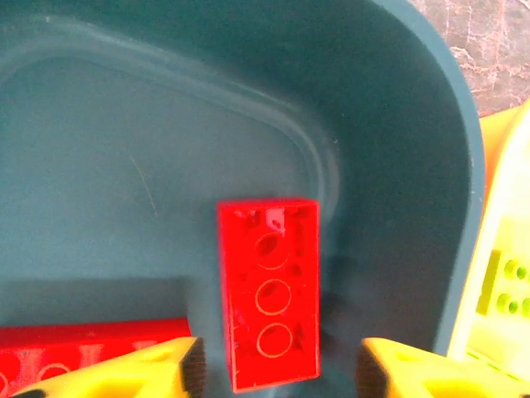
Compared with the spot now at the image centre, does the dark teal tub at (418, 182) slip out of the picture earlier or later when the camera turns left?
earlier

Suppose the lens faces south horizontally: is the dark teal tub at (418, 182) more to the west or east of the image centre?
west

